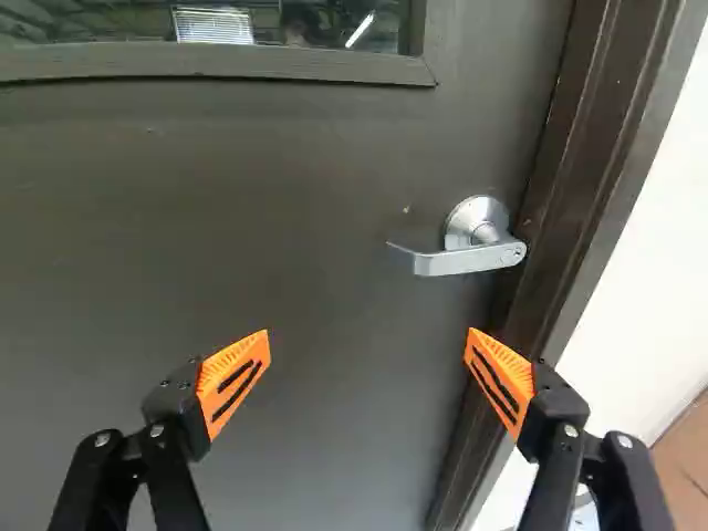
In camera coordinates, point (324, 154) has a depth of 10 inches.
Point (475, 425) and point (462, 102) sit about 20 inches from each other.
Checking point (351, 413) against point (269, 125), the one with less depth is point (269, 125).
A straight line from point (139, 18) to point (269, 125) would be 4 inches long.
